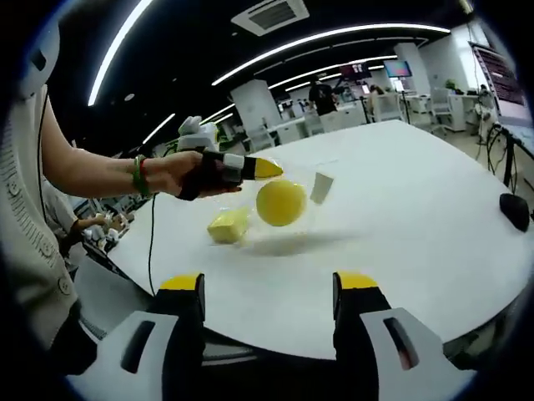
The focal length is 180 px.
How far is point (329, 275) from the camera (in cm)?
21.3
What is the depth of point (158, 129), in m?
4.511
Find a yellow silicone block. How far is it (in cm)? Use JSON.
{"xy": [229, 225], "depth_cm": 36.5}
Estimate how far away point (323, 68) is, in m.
4.503
